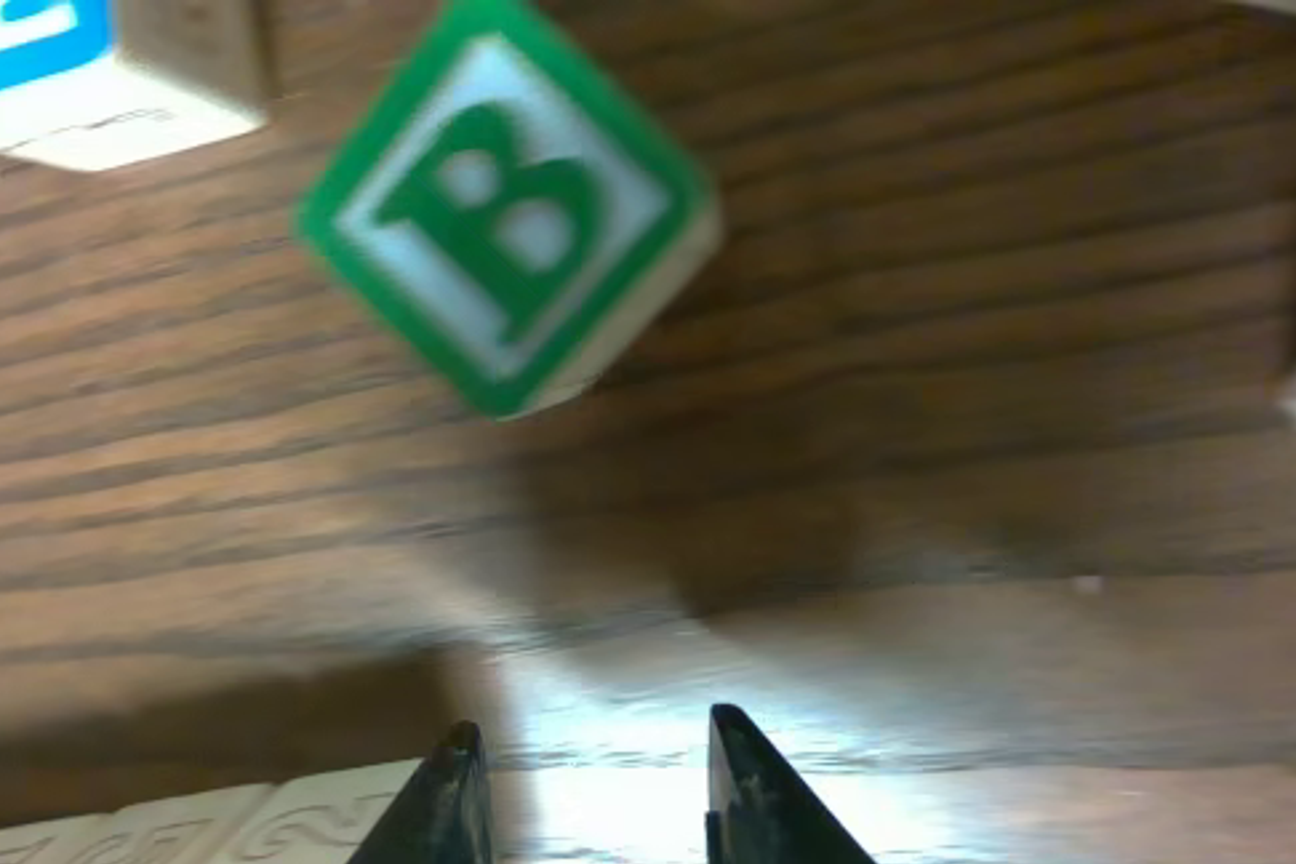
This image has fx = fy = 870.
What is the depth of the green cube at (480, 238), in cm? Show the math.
Physical size: about 3.0 cm
Edges: (397, 329), (618, 91)
Size in pixels = sqrt((618 - 397)^2 + (329 - 91)^2) = 325 px
Distance = focal length * physical size / size in pixels = 870 * 3.0 / 325 = 8.0 cm
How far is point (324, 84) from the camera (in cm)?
11.2
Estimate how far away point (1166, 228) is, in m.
0.096
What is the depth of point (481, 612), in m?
0.119
